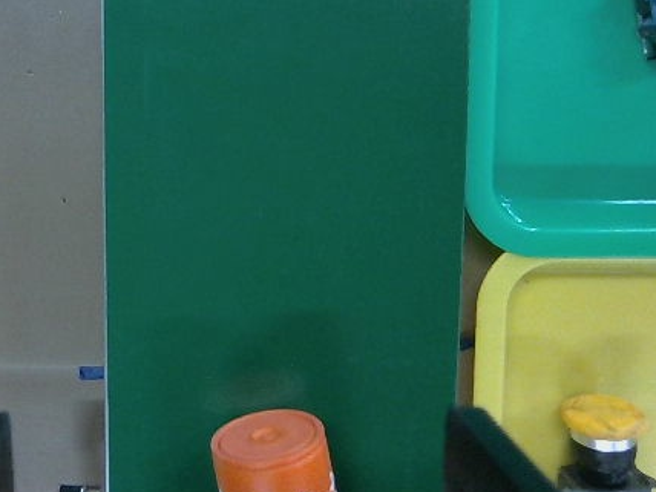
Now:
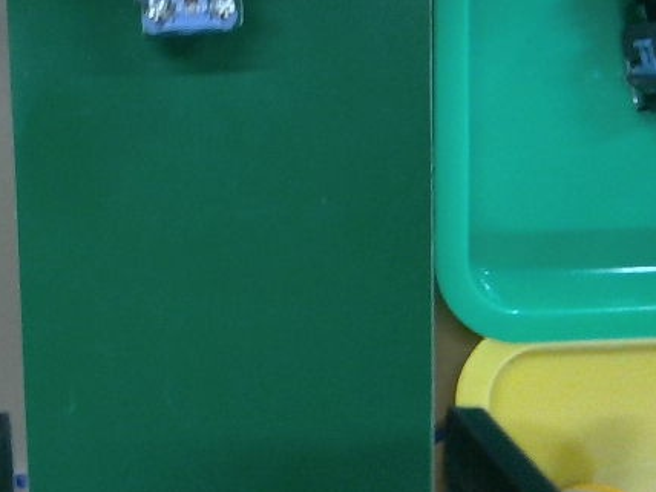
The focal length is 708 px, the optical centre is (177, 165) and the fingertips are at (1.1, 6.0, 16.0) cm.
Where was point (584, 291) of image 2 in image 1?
[596, 216]
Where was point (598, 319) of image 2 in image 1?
[608, 238]
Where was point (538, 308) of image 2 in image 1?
[554, 227]
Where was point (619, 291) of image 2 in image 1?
[628, 217]
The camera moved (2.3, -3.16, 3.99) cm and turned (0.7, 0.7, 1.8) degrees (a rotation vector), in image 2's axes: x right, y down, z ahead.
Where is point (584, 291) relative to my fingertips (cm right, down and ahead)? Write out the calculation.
In image 1: (596, 216)
Lens distortion: small
Without the rotation = (596, 216) rotated by (-0.7, -0.7, -1.8) degrees = (586, 211)
Shift in y = 211 - 291 = -80 px
Pixels from centre = 211 - 165 = 46 px
Depth = (focal length * move down - pixels from centre * move ahead) / shift = (708 * (-3.16) - 46 * 3.99) / (-80) = (-2237.28 - 183.54) / (-80) = -2420.82 / (-80) = 30.3 cm
Right of the camera = (x - centre x) * depth / focal length = (584 - 177) * 30.3 / 708 = 17.4 cm
Down from the camera = (y - centre y) * depth / focal length = (291 - 165) * 30.3 / 708 = 5.4 cm
From the fingertips = (right, down, depth) - fingertips = (17.4, 5.4, 30.3) - (1.1, 6.0, 16.0) = (16.3, -0.6, 14.3) cm
Would closing now pinch that exact spot? no
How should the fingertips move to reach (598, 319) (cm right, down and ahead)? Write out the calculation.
In image 1: (608, 238)
Lens distortion: small
Without the rotation = (608, 238) rotated by (-0.7, -0.7, -1.8) degrees = (599, 233)
Shift in y = 233 - 319 = -86 px
Pixels from centre = 233 - 165 = 68 px
Depth = (focal length * move down - pixels from centre * move ahead) / shift = (708 * (-3.16) - 68 * 3.99) / (-86) = (-2237.28 - 271.32) / (-86) = -2508.6 / (-86) = 29.2 cm
Right of the camera = (x - centre x) * depth / focal length = (598 - 177) * 29.2 / 708 = 17.4 cm
Down from the camera = (y - centre y) * depth / focal length = (319 - 165) * 29.2 / 708 = 6.4 cm
From the fingertips = (right, down, depth) - fingertips = (17.4, 6.4, 29.2) - (1.1, 6.0, 16.0) = (16.3, 0.4, 13.2) cm
Would closing now pinch that exact spot? no
